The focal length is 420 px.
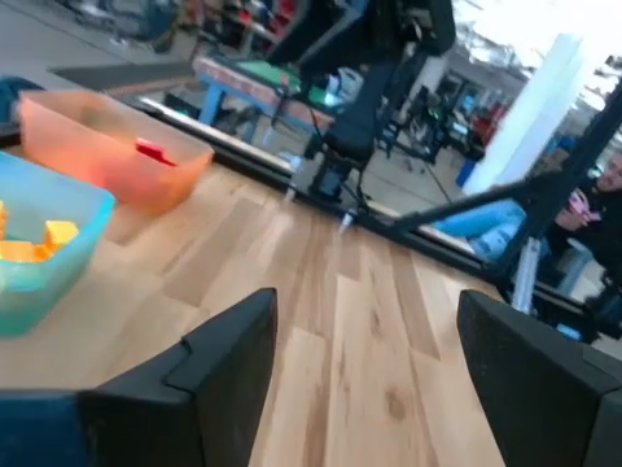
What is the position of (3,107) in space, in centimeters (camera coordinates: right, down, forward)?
(-38.8, -16.0, 55.3)

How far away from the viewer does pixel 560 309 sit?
2.513ft

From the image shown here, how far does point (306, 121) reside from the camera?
5.681 feet

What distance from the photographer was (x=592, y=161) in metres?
0.649

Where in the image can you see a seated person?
(605, 199)

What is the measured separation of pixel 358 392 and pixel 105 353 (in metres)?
0.207

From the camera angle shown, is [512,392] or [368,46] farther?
[368,46]

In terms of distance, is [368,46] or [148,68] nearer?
[368,46]

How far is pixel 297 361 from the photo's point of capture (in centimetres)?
37.5

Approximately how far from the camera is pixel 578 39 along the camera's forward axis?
2837 millimetres

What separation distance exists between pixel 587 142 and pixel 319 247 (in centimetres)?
46.4

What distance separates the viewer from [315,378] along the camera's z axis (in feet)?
1.196

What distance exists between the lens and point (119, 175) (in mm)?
474

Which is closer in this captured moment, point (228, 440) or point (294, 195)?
point (228, 440)

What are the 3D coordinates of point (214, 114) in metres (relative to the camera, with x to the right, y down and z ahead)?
(-0.398, -0.492, 1.773)

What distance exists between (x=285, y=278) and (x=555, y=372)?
0.433m

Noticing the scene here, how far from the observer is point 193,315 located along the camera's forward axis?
0.373 metres

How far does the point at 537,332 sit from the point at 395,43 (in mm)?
349
